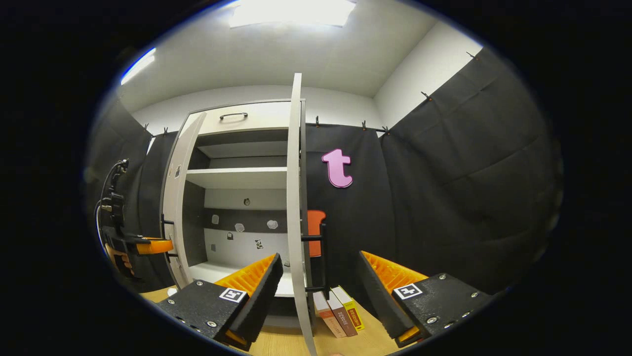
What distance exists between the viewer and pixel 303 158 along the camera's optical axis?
0.476 meters

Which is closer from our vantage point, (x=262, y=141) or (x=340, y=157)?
(x=262, y=141)

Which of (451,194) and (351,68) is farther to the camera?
(351,68)

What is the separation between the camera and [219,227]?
626mm

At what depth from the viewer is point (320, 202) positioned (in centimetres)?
88.2

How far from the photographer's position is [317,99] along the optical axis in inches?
65.87

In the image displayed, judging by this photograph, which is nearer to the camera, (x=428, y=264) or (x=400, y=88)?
(x=428, y=264)

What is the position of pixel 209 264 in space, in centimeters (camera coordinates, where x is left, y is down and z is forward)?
(50.2, 43.4, 50.9)

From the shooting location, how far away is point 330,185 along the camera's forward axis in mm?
926

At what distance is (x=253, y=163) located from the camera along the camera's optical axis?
2.316 ft

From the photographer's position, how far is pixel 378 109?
170.9 cm

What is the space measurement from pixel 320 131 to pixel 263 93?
123.9 cm

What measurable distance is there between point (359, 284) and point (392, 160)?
0.919m

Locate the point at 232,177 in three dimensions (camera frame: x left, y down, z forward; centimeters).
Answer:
(30.1, -1.7, 50.4)

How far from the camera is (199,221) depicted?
568mm

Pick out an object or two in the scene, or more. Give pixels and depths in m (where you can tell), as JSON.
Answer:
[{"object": "wooden tabletop", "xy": [276, 343]}, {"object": "white double-door shoe cabinet", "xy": [237, 198], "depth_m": 0.685}]

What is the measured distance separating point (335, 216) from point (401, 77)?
1.725 meters

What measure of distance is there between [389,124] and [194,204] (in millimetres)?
1845
